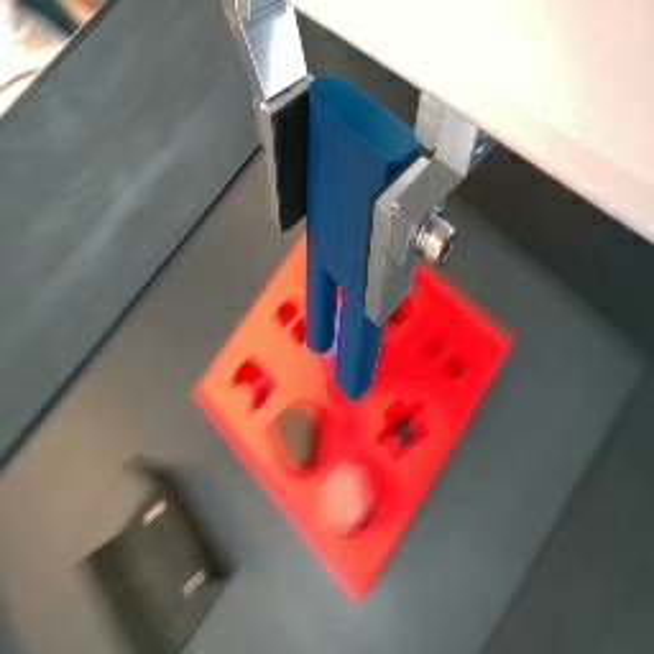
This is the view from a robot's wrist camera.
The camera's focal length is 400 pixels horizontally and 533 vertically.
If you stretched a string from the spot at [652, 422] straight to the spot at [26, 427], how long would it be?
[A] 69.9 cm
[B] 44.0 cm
A
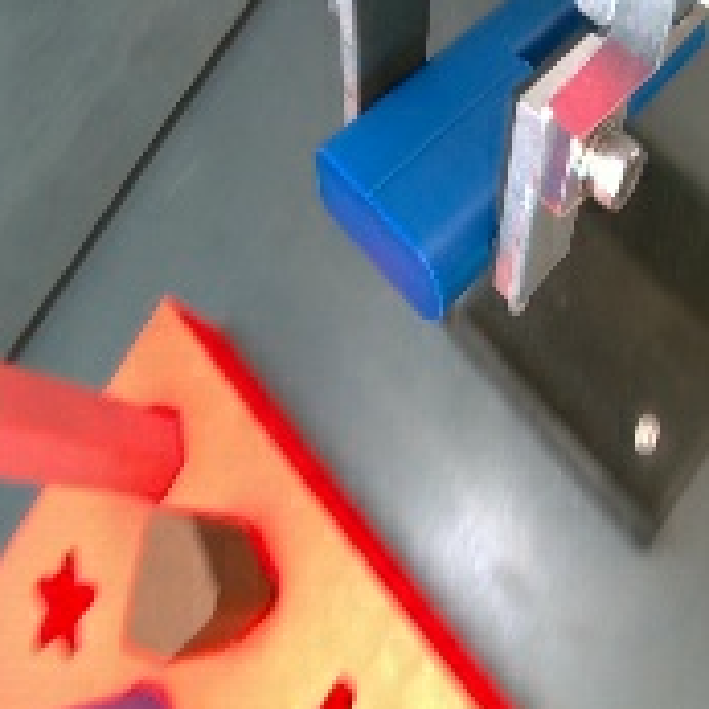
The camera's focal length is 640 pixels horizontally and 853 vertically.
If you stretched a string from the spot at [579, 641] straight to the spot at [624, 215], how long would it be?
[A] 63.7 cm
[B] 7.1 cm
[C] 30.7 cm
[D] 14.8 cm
D
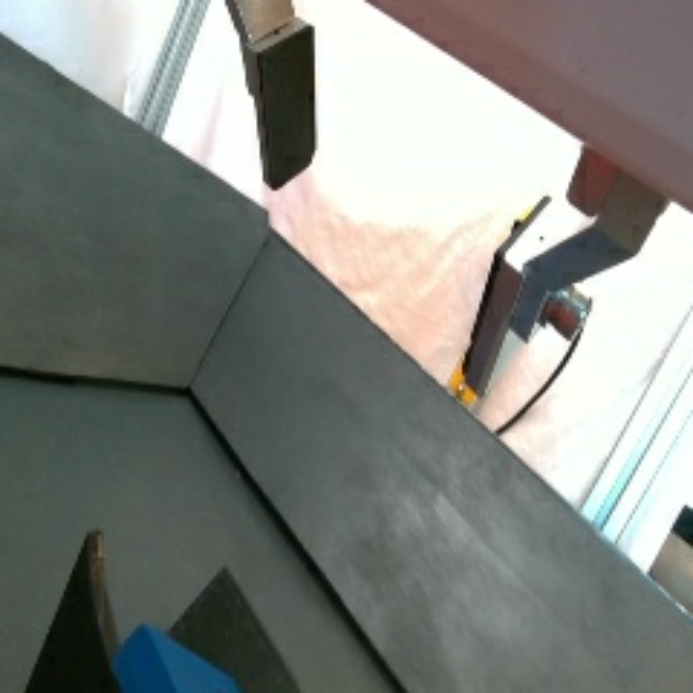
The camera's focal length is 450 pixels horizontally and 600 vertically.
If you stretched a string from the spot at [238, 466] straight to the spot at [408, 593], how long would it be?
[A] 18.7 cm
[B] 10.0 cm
A
